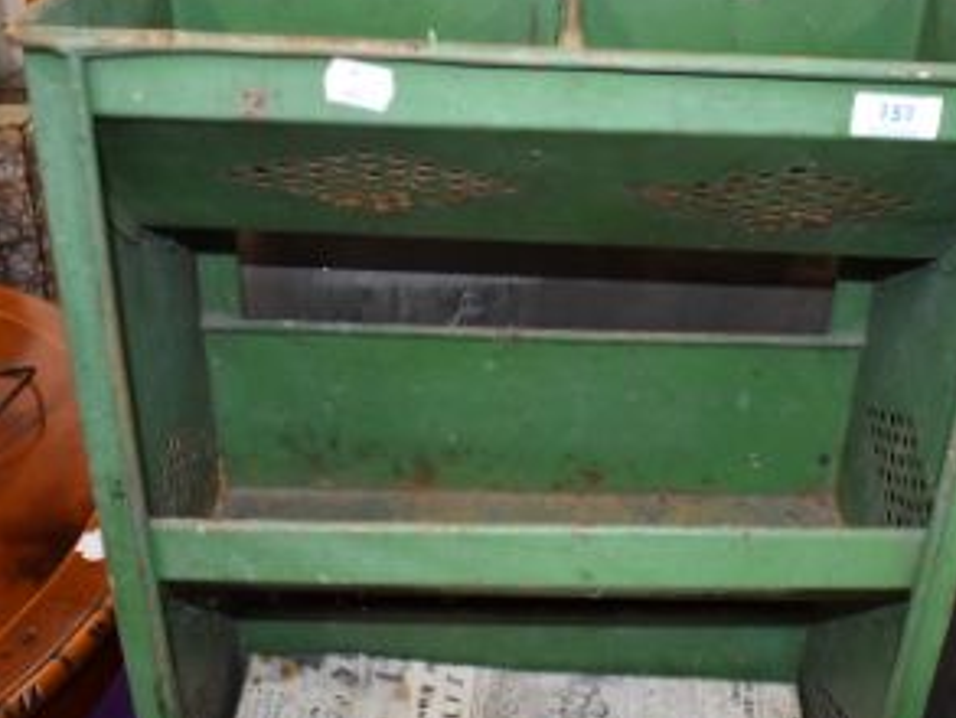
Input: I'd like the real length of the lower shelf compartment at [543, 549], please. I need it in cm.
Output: ~39.2 cm.
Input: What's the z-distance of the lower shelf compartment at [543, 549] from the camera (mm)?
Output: ~818 mm.
